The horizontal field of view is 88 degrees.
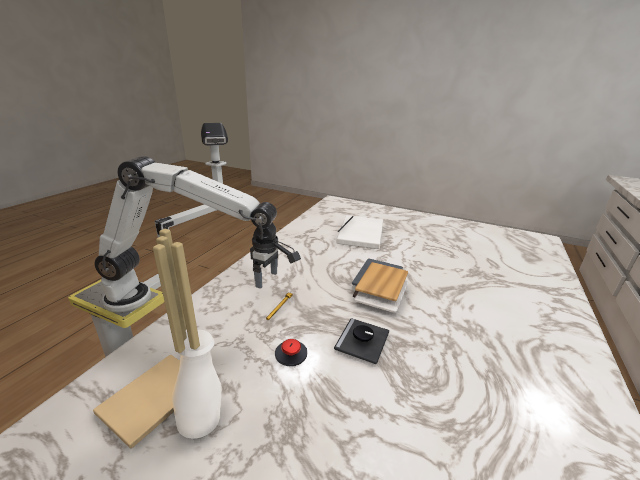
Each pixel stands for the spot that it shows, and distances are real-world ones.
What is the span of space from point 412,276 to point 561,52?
3.360 meters

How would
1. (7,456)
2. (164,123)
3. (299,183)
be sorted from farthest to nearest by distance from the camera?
(164,123) > (299,183) > (7,456)

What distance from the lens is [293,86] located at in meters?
4.541

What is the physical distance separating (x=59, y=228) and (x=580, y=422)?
15.572 feet

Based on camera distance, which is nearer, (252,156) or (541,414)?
(541,414)

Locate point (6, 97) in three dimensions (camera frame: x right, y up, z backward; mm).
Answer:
(-3841, 1746, -4083)

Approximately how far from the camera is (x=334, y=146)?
4639 millimetres

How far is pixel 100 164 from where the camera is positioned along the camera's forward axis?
5.301 metres

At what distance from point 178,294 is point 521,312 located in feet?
3.937

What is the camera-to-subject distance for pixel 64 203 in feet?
14.786

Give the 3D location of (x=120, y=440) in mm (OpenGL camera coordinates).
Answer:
(-462, -464, -772)

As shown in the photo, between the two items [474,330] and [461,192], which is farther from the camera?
[461,192]

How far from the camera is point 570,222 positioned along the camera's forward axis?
3825 mm

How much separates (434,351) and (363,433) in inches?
14.78

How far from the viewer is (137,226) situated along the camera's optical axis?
38.17 inches

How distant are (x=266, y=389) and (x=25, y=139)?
5330mm

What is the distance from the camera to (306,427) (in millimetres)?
815

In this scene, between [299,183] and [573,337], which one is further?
[299,183]

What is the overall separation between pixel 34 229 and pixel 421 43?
15.894 feet

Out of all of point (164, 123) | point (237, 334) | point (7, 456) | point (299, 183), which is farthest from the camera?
point (164, 123)

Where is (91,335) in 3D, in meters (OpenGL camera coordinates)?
(-1.599, -0.668, -2.332)

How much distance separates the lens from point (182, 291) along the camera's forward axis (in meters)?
0.612

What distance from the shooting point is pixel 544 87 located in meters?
3.440
